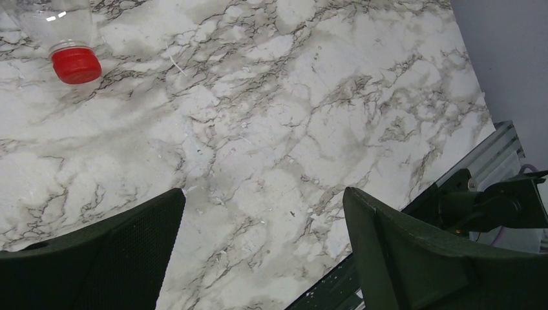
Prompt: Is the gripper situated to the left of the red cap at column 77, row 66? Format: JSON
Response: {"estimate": false}

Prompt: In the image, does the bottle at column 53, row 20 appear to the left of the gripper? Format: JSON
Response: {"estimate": true}

